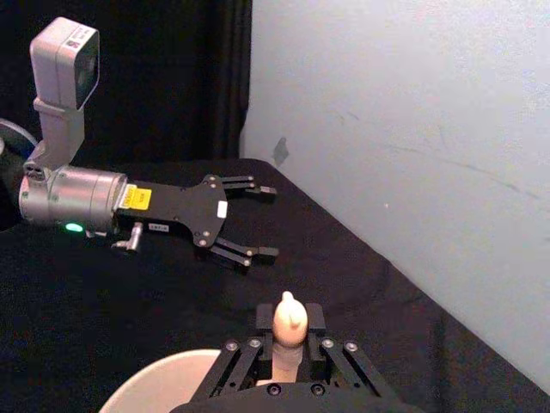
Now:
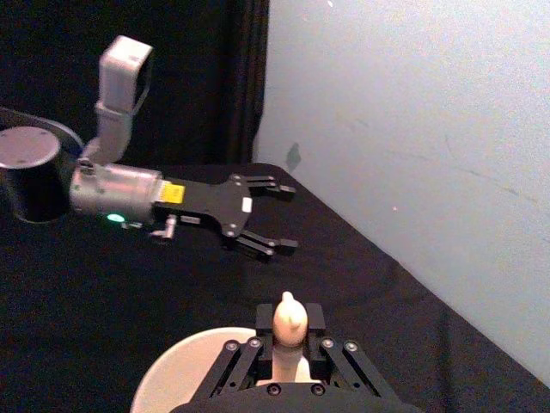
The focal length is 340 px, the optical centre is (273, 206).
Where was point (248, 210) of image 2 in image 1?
[224, 215]
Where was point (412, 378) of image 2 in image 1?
[408, 389]
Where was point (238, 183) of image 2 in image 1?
[213, 185]
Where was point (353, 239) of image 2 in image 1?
[343, 238]
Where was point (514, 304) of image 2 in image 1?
[513, 305]
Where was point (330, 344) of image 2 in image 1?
on the gripper
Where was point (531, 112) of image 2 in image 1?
[530, 100]
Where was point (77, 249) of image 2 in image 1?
[47, 257]
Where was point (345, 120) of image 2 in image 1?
[332, 113]
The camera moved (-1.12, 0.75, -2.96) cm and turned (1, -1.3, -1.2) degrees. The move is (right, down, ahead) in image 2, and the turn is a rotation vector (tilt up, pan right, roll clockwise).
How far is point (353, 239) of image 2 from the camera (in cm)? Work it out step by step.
Same point in image 1: (343, 238)
Lens distortion: small
With the camera's turn undone = (343, 238) rotated by (-1, 1.3, 1.2) degrees = (350, 246)
Disparity in y = 246 − 239 = 7 px, too small to triangulate
Depth ≈ 58.6 cm
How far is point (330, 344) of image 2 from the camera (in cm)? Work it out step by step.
Same point in image 1: it moves with the camera, so can't triangulate
Depth ≈ 13.4 cm
